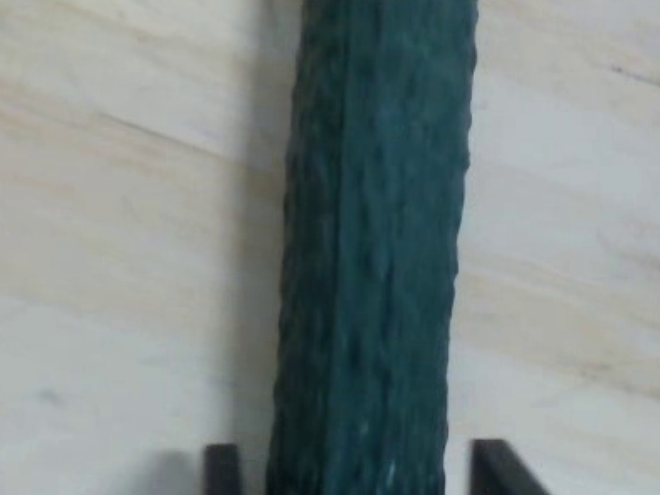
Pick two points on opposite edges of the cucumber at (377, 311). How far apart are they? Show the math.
Physical size: about 3.1 cm
Endpoints: (281, 305), (450, 316)
Size in the image = sqrt((450 - 281)^2 + (316 - 305)^2) = 169 px
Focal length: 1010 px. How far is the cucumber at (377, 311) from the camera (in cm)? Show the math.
Depth = focal length * physical size / size in the image = 1010 * 3.1 / 169 = 18.5 cm
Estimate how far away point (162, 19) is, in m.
0.236
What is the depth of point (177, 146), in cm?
22.8
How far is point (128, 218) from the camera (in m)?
0.220
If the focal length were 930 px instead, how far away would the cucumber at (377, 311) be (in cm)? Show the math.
Depth = focal length * physical size / size in the image = 930 * 3.1 / 169 = 17.1 cm
